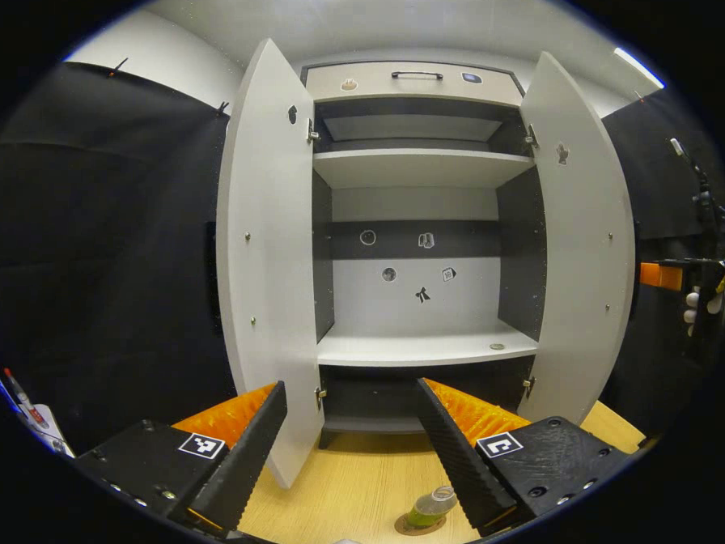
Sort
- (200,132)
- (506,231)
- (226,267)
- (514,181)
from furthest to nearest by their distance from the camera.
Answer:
(200,132), (506,231), (514,181), (226,267)

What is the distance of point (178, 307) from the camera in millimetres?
721

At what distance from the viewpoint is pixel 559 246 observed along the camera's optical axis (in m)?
0.358

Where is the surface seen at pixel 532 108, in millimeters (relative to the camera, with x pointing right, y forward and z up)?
(347, 331, 371)

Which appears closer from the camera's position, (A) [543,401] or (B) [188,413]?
(A) [543,401]

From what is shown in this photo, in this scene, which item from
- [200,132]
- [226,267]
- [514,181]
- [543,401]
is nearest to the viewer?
[226,267]

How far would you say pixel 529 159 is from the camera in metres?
0.404

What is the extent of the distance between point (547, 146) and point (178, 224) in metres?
1.062

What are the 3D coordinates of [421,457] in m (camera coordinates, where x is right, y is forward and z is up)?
(0.147, 0.458, -0.506)

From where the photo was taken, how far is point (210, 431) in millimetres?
80

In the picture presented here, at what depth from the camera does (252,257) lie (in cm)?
24.6

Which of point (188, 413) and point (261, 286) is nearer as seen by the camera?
point (261, 286)

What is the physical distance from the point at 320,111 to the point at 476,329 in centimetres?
69.3

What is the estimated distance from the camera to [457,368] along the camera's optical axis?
0.664 m

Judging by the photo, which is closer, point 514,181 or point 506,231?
point 514,181

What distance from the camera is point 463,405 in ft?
0.362

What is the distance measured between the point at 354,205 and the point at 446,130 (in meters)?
0.345

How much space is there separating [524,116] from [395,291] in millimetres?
593

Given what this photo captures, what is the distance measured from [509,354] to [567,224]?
289 mm

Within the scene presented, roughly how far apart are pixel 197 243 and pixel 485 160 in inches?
37.43

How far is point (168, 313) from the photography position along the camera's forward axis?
2.225 feet

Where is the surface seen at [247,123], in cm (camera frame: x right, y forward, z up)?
(-11.8, 20.7, 17.5)

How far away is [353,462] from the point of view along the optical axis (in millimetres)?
446
